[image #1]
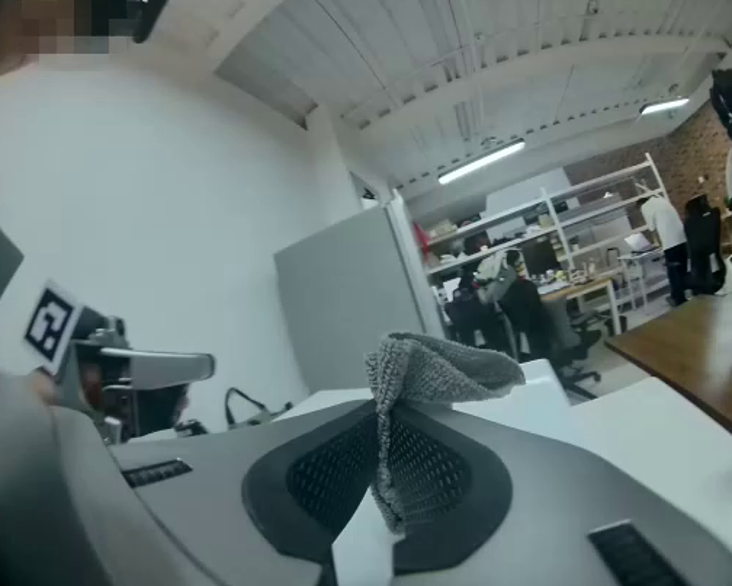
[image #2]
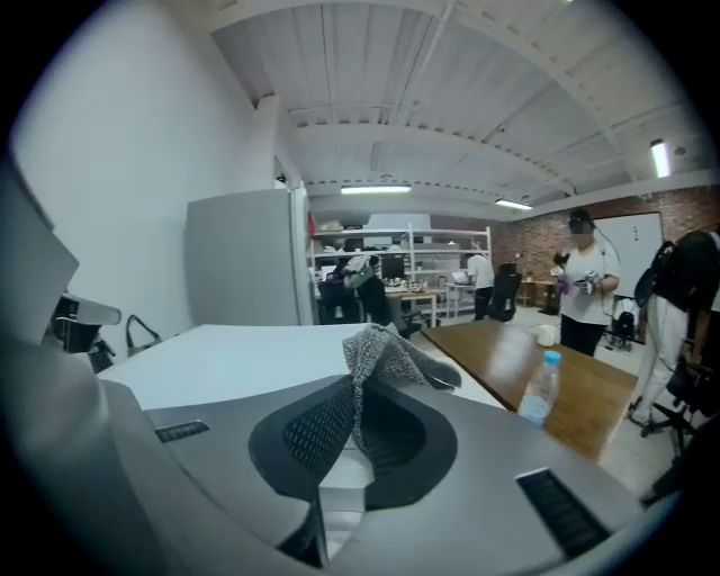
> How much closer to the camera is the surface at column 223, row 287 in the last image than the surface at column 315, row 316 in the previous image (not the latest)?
0.249 m.
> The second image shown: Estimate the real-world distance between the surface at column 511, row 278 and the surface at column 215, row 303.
3.480 m.
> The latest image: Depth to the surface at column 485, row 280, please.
2.886 m.
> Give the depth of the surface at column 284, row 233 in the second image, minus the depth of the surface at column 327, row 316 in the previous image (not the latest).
-0.201 m.
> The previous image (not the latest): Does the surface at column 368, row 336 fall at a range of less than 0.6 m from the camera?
No.
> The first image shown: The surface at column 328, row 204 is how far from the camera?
1.778 m.
